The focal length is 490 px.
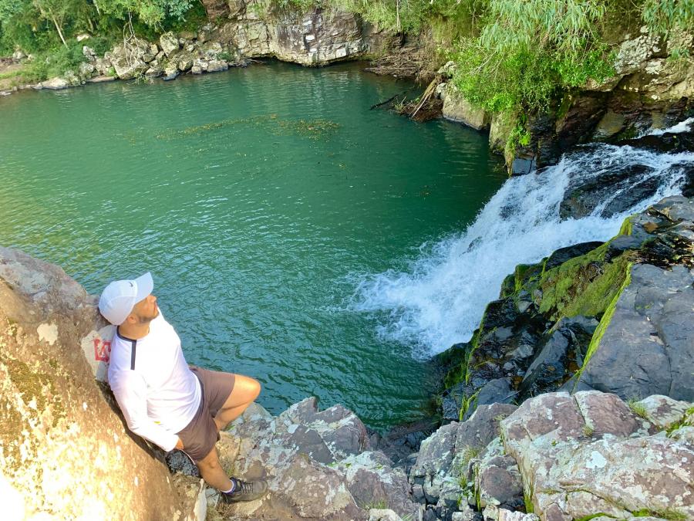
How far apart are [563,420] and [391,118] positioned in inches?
892

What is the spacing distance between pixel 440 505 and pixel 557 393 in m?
1.81

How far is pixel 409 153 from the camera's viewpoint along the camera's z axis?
21719 mm

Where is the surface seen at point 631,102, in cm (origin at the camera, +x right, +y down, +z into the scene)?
(920, -512, 1574)

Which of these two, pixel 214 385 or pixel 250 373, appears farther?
pixel 250 373

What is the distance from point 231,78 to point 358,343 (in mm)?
33731

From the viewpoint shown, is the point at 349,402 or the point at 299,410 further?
the point at 349,402

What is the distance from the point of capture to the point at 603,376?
20.1ft

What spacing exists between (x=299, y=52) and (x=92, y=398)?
133 feet

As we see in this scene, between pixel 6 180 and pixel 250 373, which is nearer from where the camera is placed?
pixel 250 373

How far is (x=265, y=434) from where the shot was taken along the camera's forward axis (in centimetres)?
664

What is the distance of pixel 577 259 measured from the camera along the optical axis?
32.2 ft

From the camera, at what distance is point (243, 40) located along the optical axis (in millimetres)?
43625

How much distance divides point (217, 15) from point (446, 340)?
43111mm

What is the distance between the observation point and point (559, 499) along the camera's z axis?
13.8 feet

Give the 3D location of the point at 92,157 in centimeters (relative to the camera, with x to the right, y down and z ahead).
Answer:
(-1368, -555, 2611)

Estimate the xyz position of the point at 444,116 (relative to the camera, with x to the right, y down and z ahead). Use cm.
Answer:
(503, -740, 2508)

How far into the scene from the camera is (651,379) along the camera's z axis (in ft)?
19.2

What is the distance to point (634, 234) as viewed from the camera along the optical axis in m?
8.94

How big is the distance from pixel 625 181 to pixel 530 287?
566 cm

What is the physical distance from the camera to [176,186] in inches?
848

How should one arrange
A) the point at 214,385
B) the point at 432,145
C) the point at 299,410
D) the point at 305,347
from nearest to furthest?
the point at 214,385 → the point at 299,410 → the point at 305,347 → the point at 432,145

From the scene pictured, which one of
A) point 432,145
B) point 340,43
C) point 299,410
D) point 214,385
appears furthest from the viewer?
point 340,43
